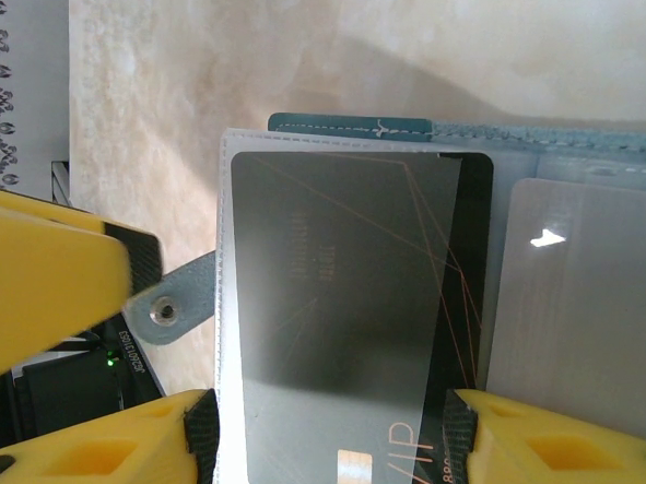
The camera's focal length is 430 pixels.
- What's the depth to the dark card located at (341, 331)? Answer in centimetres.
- 9.6 cm
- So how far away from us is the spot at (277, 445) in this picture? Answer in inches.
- 4.2 in
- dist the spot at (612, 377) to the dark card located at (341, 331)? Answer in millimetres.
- 52 mm
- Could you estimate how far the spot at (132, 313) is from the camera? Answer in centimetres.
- 12.1 cm
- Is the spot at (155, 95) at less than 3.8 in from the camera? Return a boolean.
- False
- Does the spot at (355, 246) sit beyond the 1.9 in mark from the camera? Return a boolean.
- True
